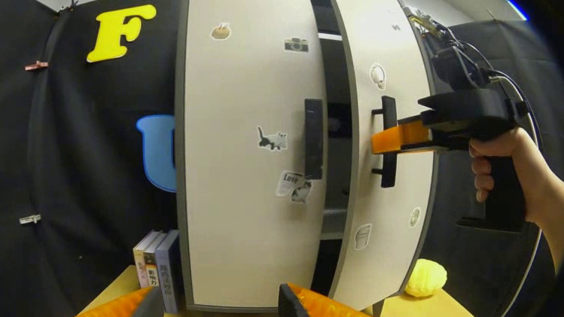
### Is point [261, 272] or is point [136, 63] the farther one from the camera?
Point [136, 63].

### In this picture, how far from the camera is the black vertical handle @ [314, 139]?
Roughly 37.9 centimeters.

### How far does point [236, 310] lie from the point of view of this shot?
Roughly 42.6 centimeters.

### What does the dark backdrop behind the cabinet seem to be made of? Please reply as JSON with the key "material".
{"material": "fabric"}

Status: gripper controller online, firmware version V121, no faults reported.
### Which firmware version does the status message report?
The status message reports firmware version V121.

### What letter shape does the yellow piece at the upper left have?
Letter F

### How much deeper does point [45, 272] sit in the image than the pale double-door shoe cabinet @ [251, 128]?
Roughly 9.5 centimeters.

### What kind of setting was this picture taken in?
It is an indoor space with dark curtain-like material hung around a pale cabinet.

